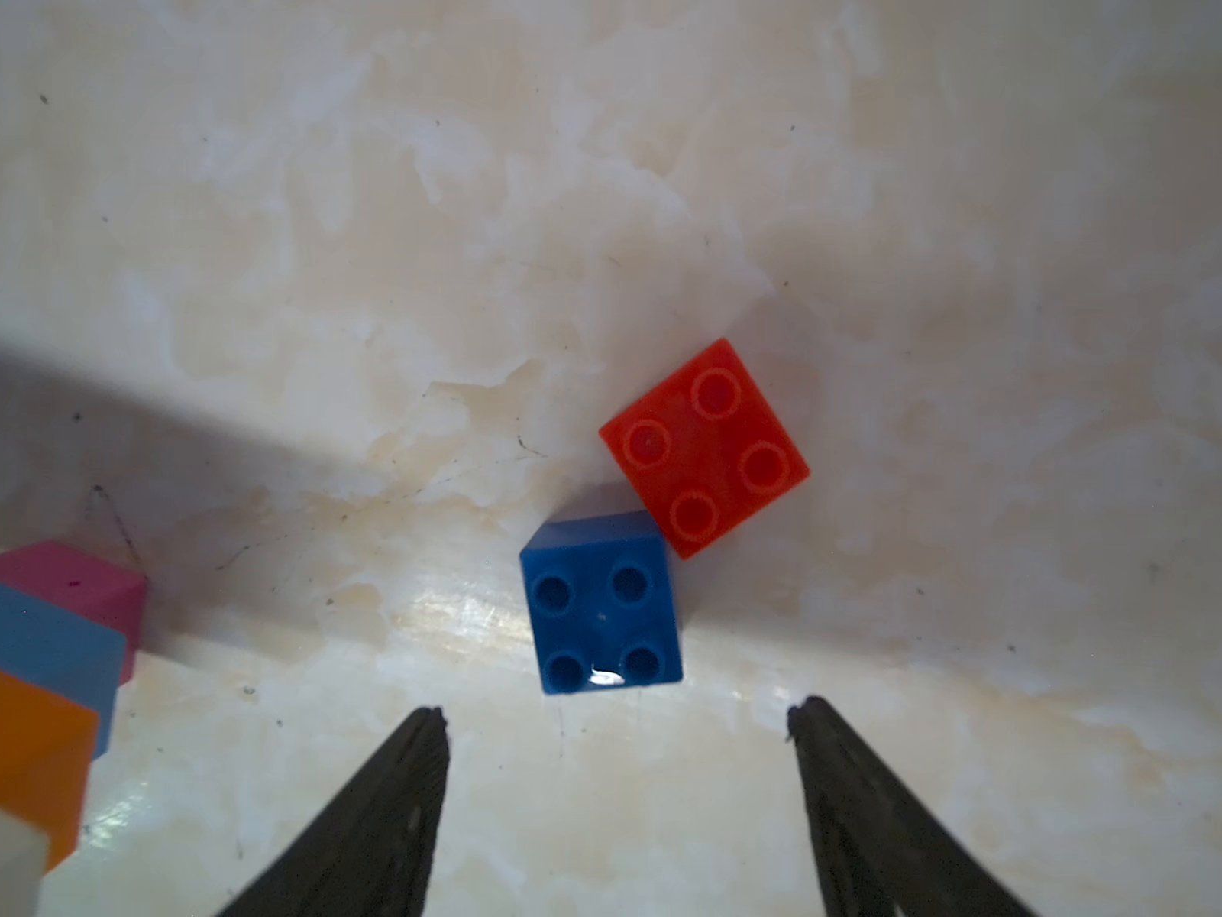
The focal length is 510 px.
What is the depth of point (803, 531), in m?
0.13
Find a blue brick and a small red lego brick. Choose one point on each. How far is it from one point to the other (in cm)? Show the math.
Blue brick: pixel (595, 565), depth ≈ 11.1 cm
Small red lego brick: pixel (702, 447), depth ≈ 10.7 cm
Gap across the image ≈ 3.3 cm
Depth gap = 11.1 − 10.7 = 0.4 cm
Total distance = √(gap across the image² + depth gap²) = √(3.3² + 0.4²) = 3.3 cm
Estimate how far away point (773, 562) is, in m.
0.13
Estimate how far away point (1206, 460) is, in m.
0.12
